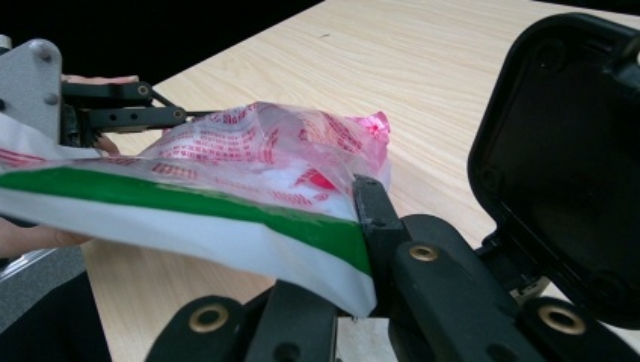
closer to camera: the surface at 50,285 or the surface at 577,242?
The surface at 577,242 sits closer.
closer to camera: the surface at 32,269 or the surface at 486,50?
The surface at 486,50 sits closer.
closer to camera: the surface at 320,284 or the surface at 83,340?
The surface at 320,284 sits closer.
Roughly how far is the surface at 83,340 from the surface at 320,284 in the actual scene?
Straight line: 41.5 cm.
